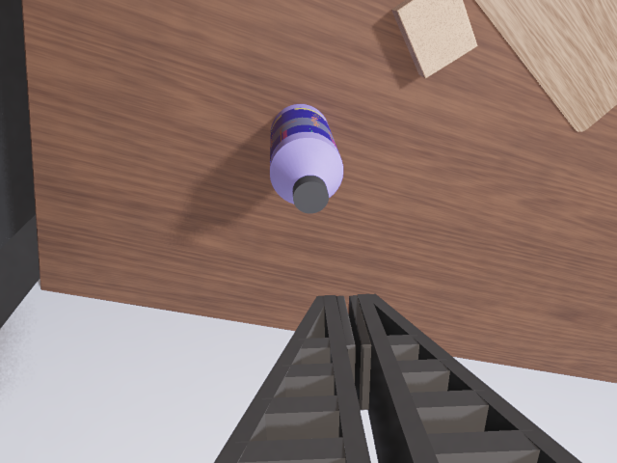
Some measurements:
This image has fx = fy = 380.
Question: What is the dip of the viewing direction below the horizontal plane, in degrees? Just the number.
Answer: 56

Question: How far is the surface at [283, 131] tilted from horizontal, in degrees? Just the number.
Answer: 90

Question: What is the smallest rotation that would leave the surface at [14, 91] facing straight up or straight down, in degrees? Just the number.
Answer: 90

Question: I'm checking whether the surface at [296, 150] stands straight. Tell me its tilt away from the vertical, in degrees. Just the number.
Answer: 34

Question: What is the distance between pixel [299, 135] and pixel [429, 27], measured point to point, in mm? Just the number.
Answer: 174

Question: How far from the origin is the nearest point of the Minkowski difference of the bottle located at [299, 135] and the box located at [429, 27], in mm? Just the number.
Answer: 112

